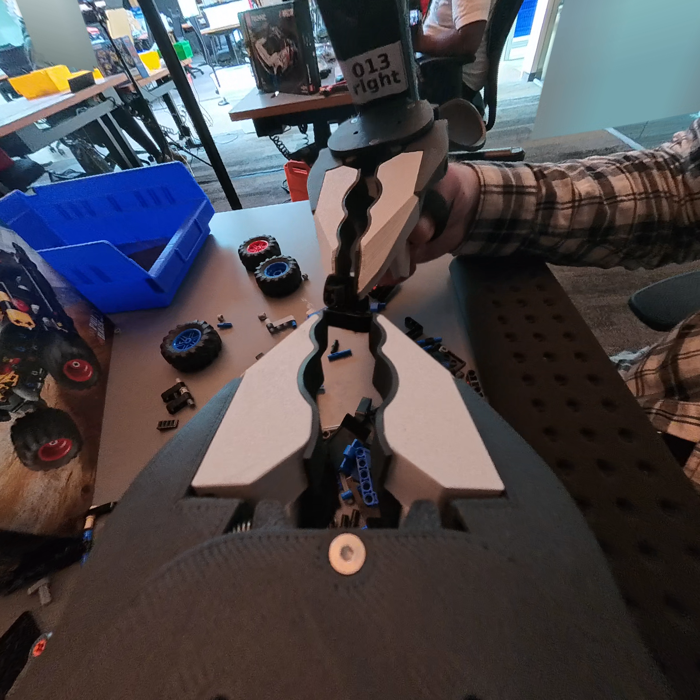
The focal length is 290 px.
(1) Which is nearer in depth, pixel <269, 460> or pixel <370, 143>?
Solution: Pixel <269, 460>.
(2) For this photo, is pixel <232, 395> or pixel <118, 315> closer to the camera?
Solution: Pixel <232, 395>.
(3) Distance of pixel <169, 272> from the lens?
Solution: 364 millimeters.
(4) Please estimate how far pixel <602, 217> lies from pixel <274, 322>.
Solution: 343 millimeters.
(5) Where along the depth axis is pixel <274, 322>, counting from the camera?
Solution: 338 millimeters.
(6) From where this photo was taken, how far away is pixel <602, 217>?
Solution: 276 millimeters.
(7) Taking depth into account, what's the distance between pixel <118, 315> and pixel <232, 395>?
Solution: 407 millimeters.
